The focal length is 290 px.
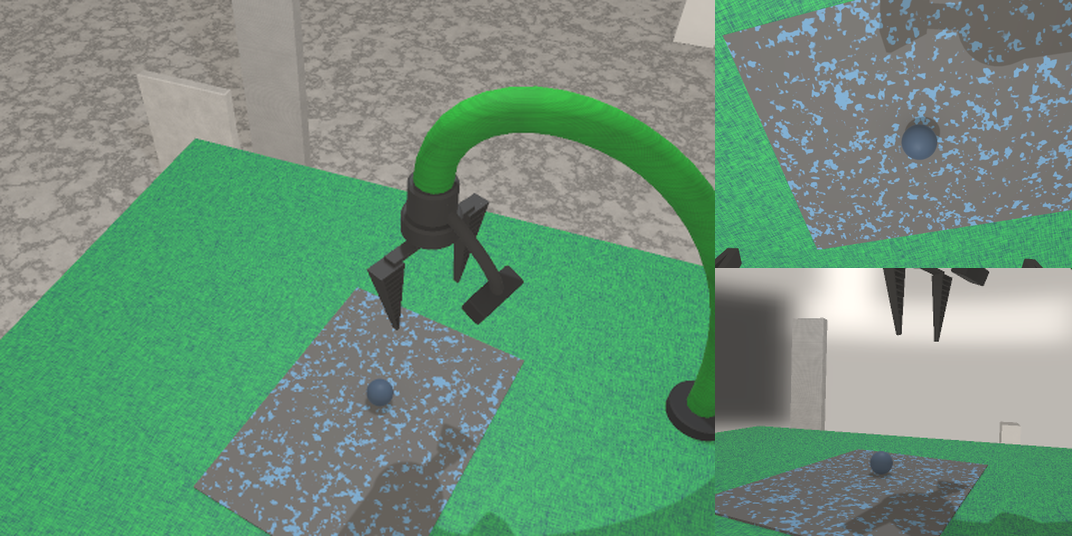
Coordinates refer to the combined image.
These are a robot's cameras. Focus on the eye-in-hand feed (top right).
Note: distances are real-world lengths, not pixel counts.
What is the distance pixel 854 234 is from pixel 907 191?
0.104m

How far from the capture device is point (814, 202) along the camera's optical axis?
15.12 inches

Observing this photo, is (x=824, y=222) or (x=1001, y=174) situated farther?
(x=824, y=222)

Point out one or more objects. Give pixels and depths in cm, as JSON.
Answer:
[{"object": "ball", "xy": [919, 141], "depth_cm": 30.2}]

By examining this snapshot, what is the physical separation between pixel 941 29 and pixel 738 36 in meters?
0.212

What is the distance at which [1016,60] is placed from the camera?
302 mm

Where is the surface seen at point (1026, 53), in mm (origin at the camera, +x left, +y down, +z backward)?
(-138, -83, -299)

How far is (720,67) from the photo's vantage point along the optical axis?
0.318 m

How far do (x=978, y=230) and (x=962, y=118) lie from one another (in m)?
0.168

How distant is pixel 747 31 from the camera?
300 millimetres

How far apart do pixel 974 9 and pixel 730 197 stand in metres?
0.379

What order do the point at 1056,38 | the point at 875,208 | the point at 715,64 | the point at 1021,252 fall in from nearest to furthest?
the point at 1056,38, the point at 715,64, the point at 875,208, the point at 1021,252

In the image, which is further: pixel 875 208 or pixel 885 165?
pixel 875 208

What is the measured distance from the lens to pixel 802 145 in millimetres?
351

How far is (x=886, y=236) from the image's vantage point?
1.321 ft

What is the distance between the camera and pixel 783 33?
0.299 m

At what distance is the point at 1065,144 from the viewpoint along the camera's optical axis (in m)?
0.338

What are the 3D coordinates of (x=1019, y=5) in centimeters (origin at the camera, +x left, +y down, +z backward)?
(-12.3, -12.5, -28.1)
